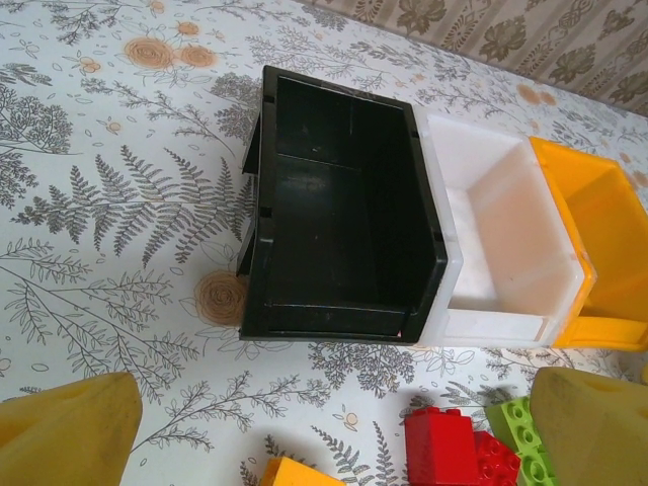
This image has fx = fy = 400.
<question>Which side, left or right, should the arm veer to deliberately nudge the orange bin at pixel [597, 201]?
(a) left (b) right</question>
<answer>(b) right</answer>
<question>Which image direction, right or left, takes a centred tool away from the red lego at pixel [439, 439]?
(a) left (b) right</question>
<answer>(a) left</answer>
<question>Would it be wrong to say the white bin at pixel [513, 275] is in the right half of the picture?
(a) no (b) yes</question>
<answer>(a) no</answer>
